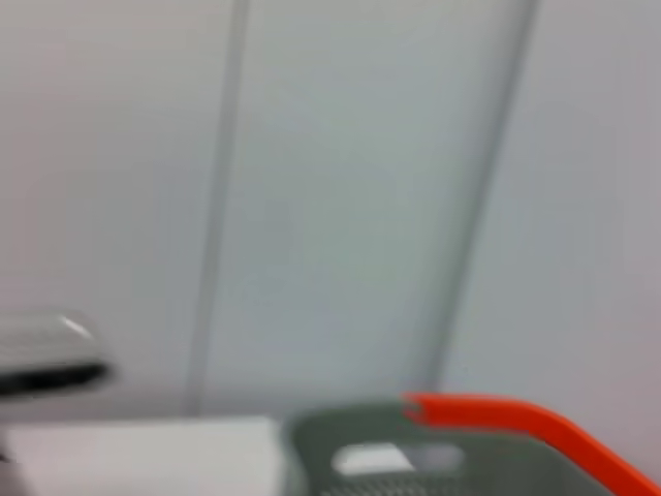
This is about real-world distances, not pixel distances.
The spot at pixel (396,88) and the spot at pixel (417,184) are 12 centimeters apart.
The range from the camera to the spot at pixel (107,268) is 67 centimeters.
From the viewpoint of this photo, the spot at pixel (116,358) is 71 centimeters away.
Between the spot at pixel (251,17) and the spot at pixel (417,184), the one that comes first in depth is the spot at pixel (251,17).
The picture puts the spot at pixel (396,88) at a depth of 71 centimeters.
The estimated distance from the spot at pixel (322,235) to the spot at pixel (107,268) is 24 centimeters.
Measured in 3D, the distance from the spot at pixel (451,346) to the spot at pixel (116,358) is 43 centimeters.
